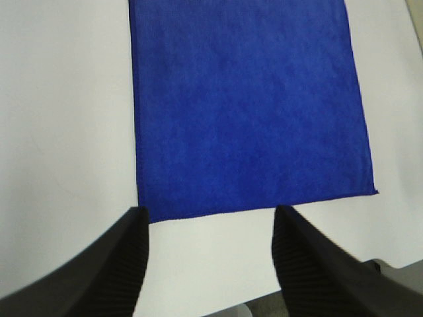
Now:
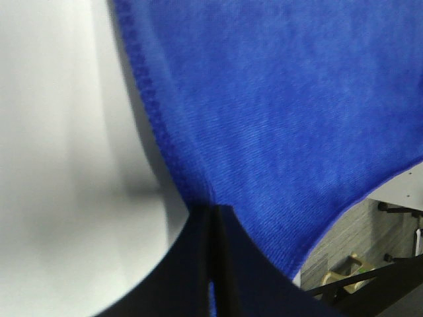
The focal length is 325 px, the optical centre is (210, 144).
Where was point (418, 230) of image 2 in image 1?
out of view
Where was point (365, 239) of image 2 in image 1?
out of view
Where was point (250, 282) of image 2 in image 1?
on the gripper
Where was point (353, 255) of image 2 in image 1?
out of view
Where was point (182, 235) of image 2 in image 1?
on the gripper
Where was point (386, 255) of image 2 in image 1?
out of view
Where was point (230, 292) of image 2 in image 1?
on the gripper
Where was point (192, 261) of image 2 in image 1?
on the gripper
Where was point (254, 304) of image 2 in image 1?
on the gripper
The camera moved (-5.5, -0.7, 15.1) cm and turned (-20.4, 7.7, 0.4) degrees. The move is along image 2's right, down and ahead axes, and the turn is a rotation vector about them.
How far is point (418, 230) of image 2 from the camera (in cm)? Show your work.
Match in image 1: out of view, so can't triangulate
Depth ≈ 237.3 cm
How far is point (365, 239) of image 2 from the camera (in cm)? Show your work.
Match in image 1: out of view, so can't triangulate
Depth ≈ 182.3 cm
